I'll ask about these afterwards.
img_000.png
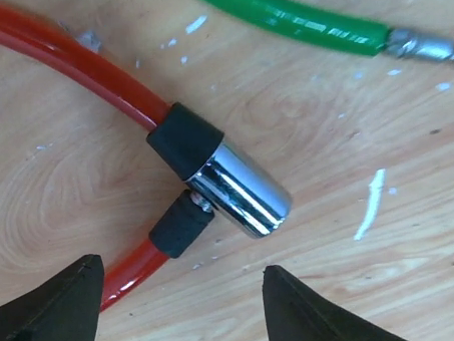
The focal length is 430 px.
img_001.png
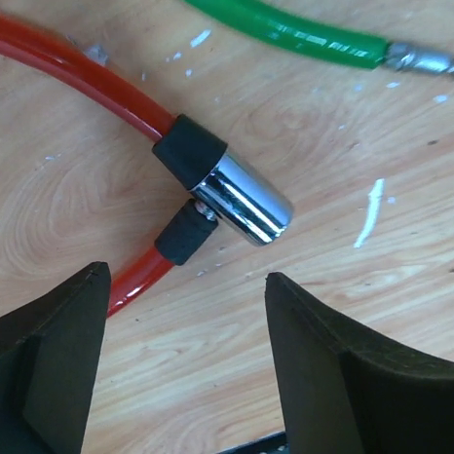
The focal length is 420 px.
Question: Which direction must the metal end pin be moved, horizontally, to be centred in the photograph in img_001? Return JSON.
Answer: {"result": "left"}

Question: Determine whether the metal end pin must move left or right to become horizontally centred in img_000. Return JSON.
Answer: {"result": "left"}

